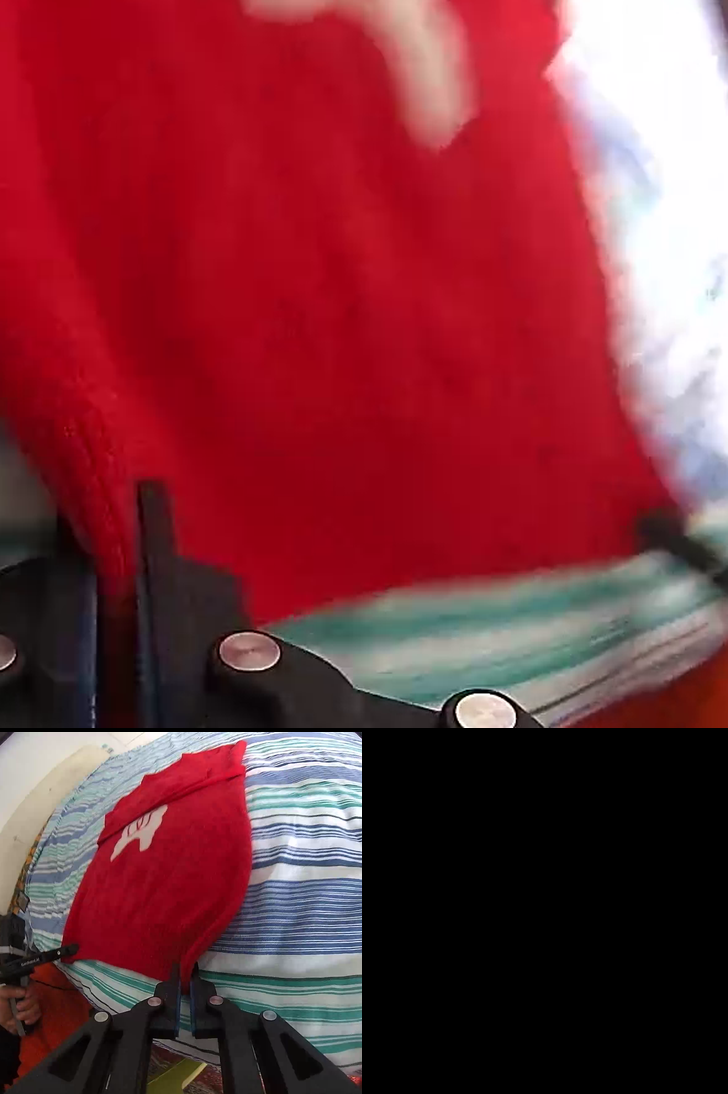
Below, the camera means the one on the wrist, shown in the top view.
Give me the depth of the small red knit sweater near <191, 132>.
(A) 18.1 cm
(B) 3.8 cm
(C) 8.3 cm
(A) 18.1 cm

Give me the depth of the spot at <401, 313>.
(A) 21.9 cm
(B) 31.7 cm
(A) 21.9 cm

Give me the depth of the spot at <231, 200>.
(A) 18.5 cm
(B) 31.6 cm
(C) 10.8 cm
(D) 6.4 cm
(A) 18.5 cm

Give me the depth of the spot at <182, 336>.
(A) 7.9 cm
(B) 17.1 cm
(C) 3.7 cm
(B) 17.1 cm

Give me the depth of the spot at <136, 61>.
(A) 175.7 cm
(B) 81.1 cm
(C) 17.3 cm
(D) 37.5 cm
(C) 17.3 cm

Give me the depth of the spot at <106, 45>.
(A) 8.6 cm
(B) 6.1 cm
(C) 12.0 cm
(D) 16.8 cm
(D) 16.8 cm

